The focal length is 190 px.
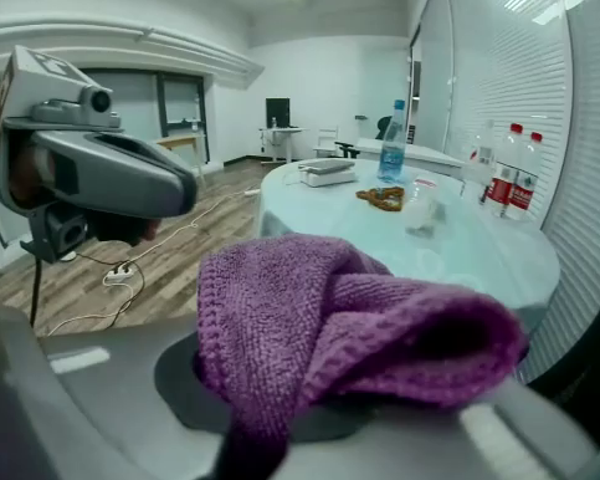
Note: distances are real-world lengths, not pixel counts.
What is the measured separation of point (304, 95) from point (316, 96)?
23.2cm

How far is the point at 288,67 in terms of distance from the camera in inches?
107.10

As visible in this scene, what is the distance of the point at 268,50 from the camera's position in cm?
259.6

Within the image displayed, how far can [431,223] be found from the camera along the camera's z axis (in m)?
0.318

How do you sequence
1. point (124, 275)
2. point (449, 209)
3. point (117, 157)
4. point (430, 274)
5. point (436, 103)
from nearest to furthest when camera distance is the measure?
point (117, 157)
point (430, 274)
point (449, 209)
point (124, 275)
point (436, 103)

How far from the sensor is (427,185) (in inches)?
11.88

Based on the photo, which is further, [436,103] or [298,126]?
[298,126]

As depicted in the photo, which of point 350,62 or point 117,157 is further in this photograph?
point 350,62

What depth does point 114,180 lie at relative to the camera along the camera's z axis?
2.32 inches

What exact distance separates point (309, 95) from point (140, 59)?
2913mm

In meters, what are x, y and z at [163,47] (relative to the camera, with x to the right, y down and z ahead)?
(-1.813, -2.516, 1.317)

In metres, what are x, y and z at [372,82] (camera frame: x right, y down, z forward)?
(1.323, -2.630, 2.476)

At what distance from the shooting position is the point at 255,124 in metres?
3.598

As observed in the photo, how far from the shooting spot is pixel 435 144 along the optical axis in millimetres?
1374

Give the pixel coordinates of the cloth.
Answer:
(349, 325)

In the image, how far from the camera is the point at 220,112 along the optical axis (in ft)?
9.685

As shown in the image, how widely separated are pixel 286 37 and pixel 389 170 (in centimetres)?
411.6

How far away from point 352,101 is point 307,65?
112.0 centimetres
